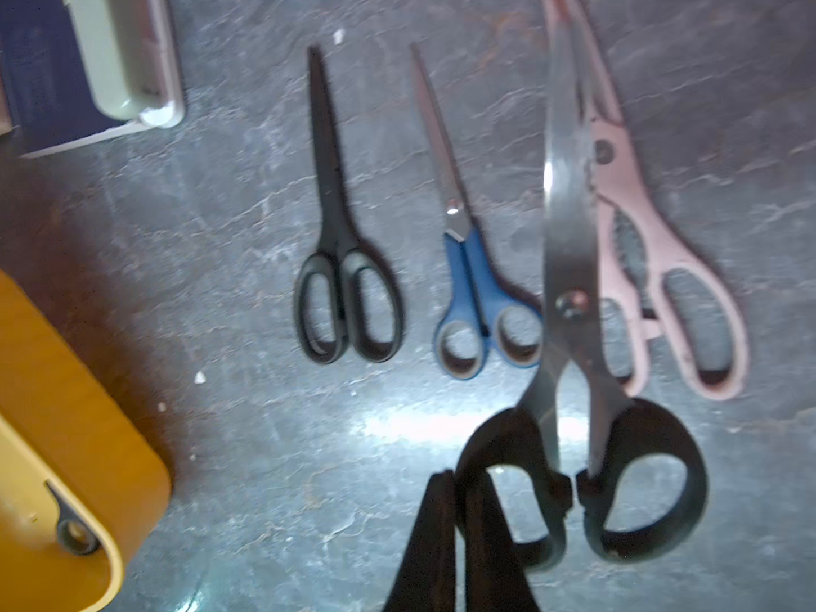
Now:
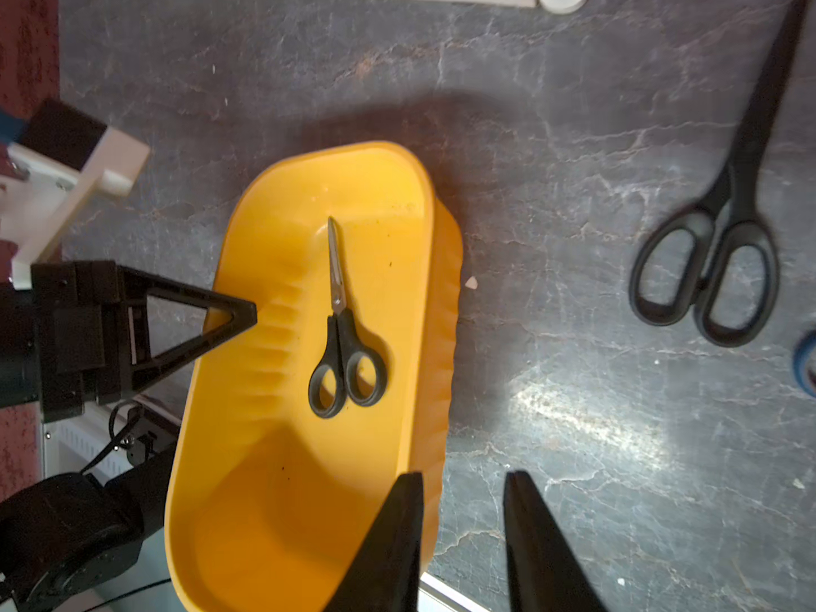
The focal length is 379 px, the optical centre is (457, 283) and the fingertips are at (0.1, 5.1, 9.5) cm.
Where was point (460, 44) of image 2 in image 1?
[116, 175]
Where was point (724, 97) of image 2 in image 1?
[306, 153]
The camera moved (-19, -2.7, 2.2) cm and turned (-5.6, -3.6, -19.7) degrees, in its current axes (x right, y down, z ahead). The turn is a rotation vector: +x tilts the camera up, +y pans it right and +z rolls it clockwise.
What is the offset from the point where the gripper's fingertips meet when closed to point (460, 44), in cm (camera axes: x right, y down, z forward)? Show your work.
Same point in image 1: (116, 175)
Lens distortion: small
With the camera's turn undone = (116, 175) rotated by (5.6, 3.6, 19.7) degrees = (203, 35)
Parallax in x = 203 − 460 = -257 px
Pixels from centre = 203 − 457 = -254 px
Depth = (focal length × move right − pixels from centre × move ahead) / parallax = (379 × (-19) − (-254) × 2.2) / (-257) = (-7201 − (-558.8)) / (-257) = -6642.2 / (-257) = 25.8 cm
Right of the camera ≈ 0.2 cm
Down from the camera ≈ -15.2 cm
From the fingertips = (right, down, depth) − fingertips = (0.2, -15.2, 25.8) − (0.1, 5.1, 9.5) = (0.1, -20.3, 16.3) cm
Would closing now pinch that exact spot? no
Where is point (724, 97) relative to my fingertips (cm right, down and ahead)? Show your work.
Same point in image 1: (306, 153)
Lens distortion: small
With the camera's turn undone = (306, 153) rotated by (5.6, 3.6, 19.7) degrees = (386, 72)
Parallax in x = 386 − 724 = -338 px
Pixels from centre = 386 − 457 = -71 px
Depth = (focal length × move right − pixels from centre × move ahead) / parallax = (379 × (-19) − (-71) × 2.2) / (-338) = (-7201 − (-156.2)) / (-338) = -7044.8 / (-338) = 20.8 cm
Right of the camera ≈ 14.7 cm
Down from the camera ≈ -9.5 cm
From the fingertips = (right, down, depth) − fingertips = (14.7, -9.5, 20.8) − (0.1, 5.1, 9.5) = (14.6, -14.6, 11.3) cm
Would closing now pinch that exact spot? no
